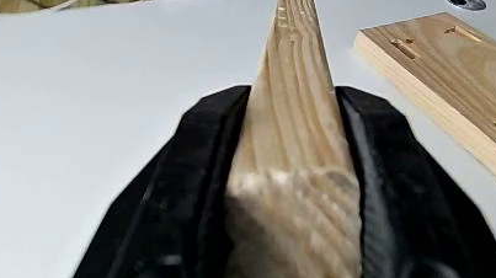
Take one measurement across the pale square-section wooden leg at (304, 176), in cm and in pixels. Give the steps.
True size: about 2.3 cm
Edge pixels: (228, 177), (356, 176)
Apparent size = sqrt((356 - 228)^2 + (177 - 176)^2) = 128 px
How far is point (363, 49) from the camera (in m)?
0.42
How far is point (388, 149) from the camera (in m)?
0.07
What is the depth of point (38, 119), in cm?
32.1
